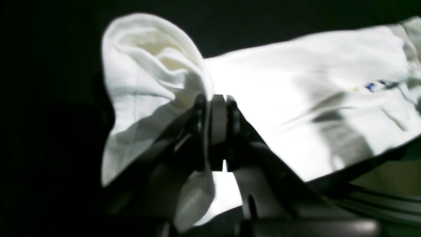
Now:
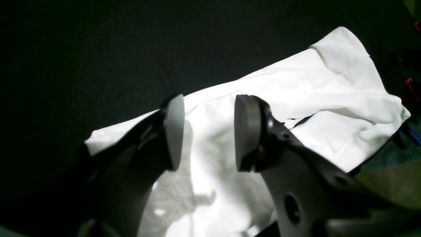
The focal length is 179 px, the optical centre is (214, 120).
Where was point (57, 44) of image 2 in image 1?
out of view
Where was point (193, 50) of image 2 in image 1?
out of view
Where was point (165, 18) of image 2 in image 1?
out of view
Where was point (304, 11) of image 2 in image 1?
out of view
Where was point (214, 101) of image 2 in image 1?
[317, 50]
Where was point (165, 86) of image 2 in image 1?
[279, 26]
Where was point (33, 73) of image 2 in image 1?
out of view
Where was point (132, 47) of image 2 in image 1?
out of view
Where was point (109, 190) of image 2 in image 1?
on the gripper
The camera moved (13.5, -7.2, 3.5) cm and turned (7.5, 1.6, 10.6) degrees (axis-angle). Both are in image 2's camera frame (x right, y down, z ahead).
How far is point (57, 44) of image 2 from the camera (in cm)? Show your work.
Same point in image 1: out of view, so can't triangulate
Estimated depth: about 23.8 cm
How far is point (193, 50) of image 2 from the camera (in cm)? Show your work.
Same point in image 1: out of view, so can't triangulate
Estimated depth: about 28.5 cm
